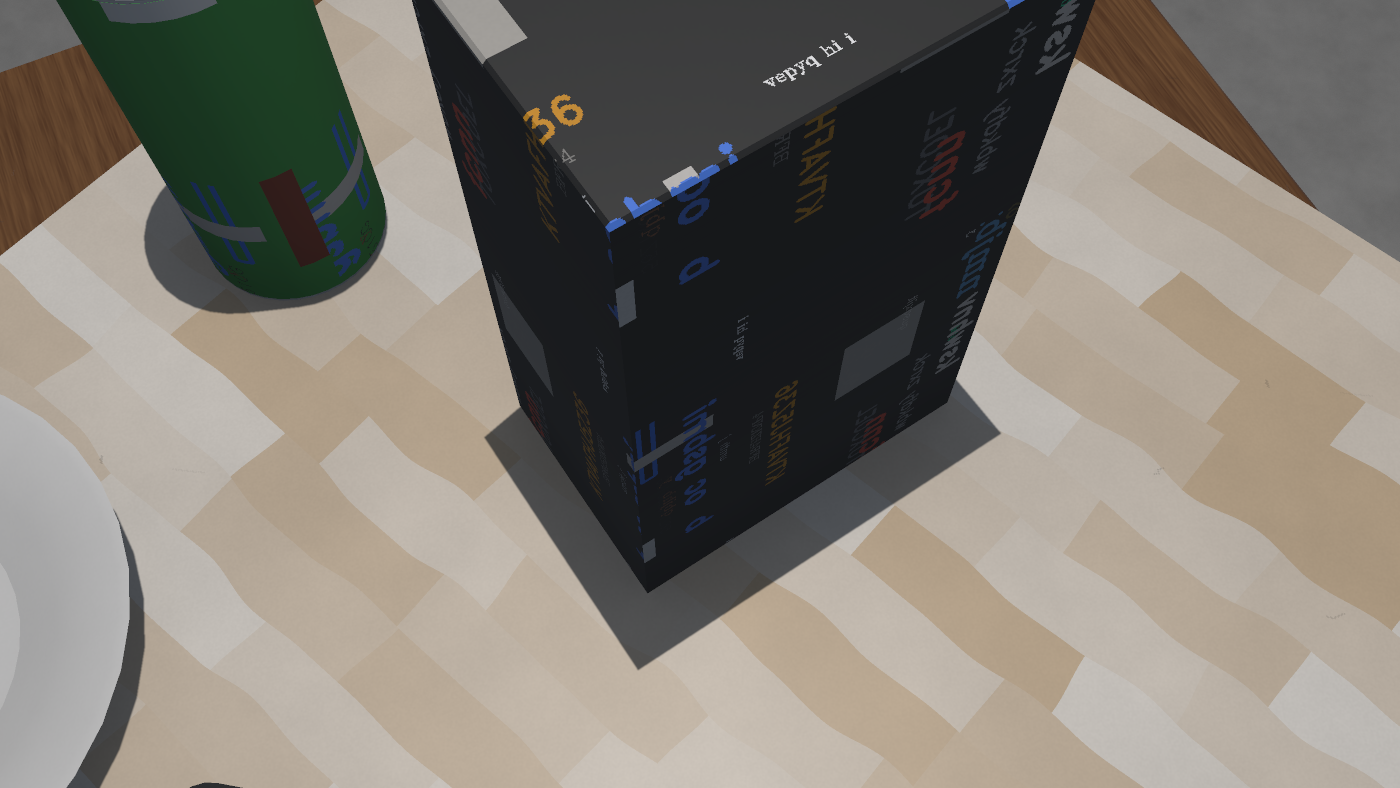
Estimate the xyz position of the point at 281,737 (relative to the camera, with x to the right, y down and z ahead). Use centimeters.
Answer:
(-10.6, 8.7, 35.7)

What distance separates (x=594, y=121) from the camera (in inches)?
8.72

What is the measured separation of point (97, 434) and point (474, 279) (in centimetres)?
11.3

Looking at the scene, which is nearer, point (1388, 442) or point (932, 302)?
point (932, 302)

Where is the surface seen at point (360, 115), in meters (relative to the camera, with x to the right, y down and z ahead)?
(-0.106, -0.087, 0.441)

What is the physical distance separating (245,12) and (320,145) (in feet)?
0.180

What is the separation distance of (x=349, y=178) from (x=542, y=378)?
0.090m

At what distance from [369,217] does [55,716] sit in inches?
6.09

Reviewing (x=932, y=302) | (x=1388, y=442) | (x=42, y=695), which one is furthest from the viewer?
(x=1388, y=442)

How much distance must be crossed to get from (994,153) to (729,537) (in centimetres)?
14.0

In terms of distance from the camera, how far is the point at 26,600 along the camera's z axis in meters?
0.367

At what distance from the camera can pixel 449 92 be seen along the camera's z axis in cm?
26.0

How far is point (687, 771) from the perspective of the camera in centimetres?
35.3

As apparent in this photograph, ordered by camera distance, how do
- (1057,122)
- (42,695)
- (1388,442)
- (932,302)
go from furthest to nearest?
(1057,122)
(1388,442)
(42,695)
(932,302)

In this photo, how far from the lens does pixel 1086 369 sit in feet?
1.321

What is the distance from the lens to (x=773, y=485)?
1.190ft

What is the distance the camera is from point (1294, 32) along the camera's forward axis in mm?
1329

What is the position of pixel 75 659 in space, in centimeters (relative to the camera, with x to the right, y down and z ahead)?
(-15.5, 6.6, 35.2)

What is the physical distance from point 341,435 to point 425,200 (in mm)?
79

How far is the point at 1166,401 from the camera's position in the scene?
398 millimetres

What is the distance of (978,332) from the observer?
0.408 meters

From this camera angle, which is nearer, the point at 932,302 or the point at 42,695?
the point at 932,302
